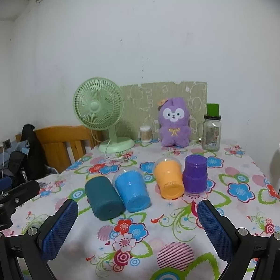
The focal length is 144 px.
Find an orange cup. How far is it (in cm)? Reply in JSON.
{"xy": [169, 178], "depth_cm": 30.2}
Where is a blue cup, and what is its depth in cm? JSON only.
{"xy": [132, 191], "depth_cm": 27.6}
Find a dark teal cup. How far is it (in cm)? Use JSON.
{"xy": [103, 198], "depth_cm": 26.8}
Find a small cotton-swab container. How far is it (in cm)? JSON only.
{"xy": [146, 134], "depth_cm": 67.6}
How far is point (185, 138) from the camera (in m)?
0.575
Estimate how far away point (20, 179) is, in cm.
73.1
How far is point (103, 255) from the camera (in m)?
0.198
